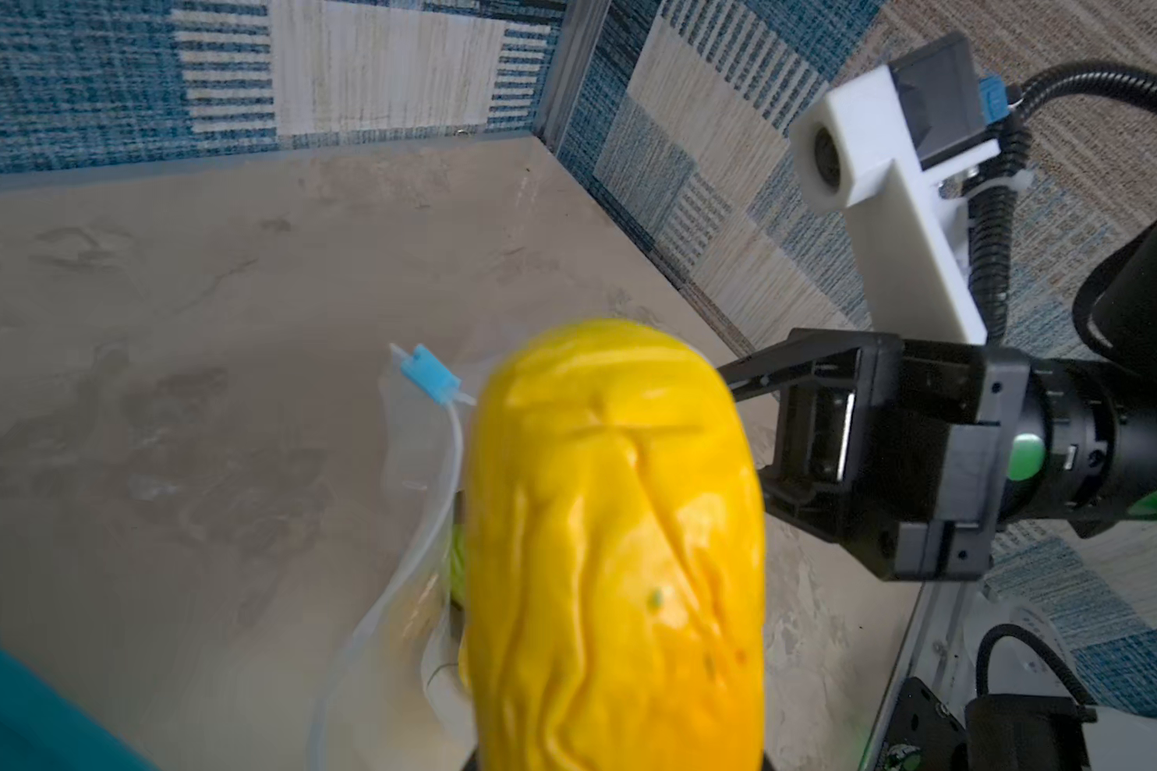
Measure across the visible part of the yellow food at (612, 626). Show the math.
Physical span ≈ 3.6 cm
Edges: (467, 626), (761, 628)
Span in the image = sqrt((761 - 467)^2 + (628 - 626)^2) = 294 px
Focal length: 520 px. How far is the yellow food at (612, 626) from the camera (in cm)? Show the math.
Distance from the camera = focal length * physical span / span in the image = 520 * 3.6 / 294 = 6.4 cm
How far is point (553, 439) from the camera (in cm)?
6.1
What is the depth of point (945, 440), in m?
0.14
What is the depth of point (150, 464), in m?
0.32
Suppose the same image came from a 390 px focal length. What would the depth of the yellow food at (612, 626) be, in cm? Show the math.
Distance from the camera = focal length * physical span / span in the image = 390 * 3.6 / 294 = 4.8 cm
